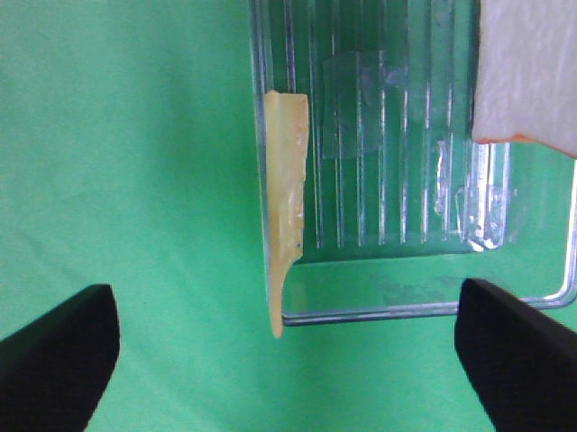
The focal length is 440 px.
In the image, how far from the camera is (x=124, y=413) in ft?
0.817

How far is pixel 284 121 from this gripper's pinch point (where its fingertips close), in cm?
10.5

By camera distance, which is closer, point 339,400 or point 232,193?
point 232,193

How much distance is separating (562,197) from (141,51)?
0.224 m

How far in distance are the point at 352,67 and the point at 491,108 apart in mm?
65

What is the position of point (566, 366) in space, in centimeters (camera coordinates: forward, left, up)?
(7.9, -4.9, -3.0)

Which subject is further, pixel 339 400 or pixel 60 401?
pixel 339 400

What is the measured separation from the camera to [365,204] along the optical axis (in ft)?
0.754

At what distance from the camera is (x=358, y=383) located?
0.834 ft

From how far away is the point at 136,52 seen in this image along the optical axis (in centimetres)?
20.6

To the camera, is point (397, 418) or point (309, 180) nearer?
point (309, 180)

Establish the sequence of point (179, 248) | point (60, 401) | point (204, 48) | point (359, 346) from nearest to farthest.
point (60, 401) → point (204, 48) → point (179, 248) → point (359, 346)

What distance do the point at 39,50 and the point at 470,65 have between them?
0.201 m

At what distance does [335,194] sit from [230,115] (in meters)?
0.066

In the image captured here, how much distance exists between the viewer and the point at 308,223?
0.753 ft

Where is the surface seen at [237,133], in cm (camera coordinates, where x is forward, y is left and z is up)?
(21.7, 2.4, 3.1)

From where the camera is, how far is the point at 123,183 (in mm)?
219

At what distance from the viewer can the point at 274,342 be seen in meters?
0.245

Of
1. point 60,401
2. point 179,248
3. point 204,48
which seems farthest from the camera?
point 179,248

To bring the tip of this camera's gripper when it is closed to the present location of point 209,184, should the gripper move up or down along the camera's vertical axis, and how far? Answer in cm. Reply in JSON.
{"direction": "up", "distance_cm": 3.7}

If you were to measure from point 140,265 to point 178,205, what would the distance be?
1.48 inches

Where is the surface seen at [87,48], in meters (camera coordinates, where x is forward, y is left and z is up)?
(0.204, 0.091, 0.067)

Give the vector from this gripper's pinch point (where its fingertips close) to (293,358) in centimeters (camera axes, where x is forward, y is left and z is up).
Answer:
(12.7, -0.4, -5.9)

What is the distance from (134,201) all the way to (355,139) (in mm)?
114

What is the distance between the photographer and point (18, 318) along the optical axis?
0.232 meters

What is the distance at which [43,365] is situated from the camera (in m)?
0.086

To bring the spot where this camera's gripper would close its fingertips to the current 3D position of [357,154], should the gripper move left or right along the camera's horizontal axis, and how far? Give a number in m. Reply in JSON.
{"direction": "right", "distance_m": 0.036}
